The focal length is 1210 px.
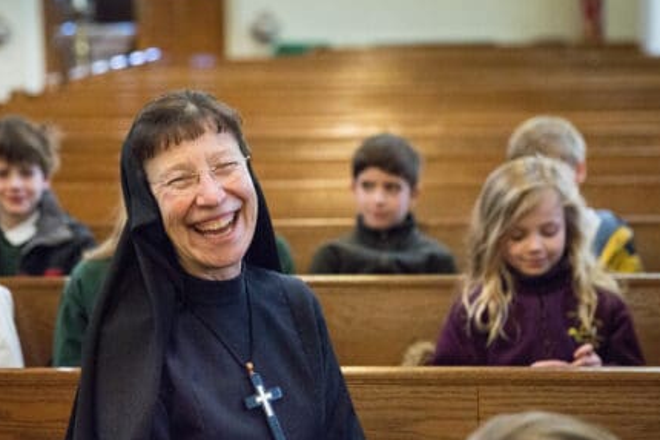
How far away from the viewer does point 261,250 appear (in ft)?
7.59

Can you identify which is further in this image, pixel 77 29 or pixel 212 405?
pixel 77 29

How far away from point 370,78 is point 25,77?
5930mm

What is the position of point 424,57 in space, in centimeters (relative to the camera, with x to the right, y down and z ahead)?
(90, -156, 1164)

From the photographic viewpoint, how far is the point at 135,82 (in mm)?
10056

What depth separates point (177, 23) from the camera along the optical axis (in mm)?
16051

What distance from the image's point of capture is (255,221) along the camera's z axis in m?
2.21

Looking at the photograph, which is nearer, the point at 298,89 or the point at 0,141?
the point at 0,141

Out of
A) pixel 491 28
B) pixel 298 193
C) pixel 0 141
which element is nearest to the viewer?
pixel 0 141

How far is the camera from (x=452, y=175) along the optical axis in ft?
19.6

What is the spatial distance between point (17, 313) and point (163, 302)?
5.94 feet

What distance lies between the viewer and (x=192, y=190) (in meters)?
2.09

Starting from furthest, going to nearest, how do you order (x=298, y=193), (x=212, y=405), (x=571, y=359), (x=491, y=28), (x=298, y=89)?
(x=491, y=28) → (x=298, y=89) → (x=298, y=193) → (x=571, y=359) → (x=212, y=405)

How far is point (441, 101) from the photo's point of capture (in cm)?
855

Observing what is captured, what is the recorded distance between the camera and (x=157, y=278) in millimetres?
2100

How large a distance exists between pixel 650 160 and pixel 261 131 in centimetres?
247

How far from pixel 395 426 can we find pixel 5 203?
195 cm

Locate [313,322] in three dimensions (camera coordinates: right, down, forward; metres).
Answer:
(-0.03, 0.19, 2.22)

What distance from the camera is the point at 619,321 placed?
3203mm

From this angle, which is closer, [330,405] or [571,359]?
[330,405]

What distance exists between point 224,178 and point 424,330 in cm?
179

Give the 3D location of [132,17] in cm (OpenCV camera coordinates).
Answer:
(-344, -354, 2104)

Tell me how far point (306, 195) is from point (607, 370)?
9.82ft
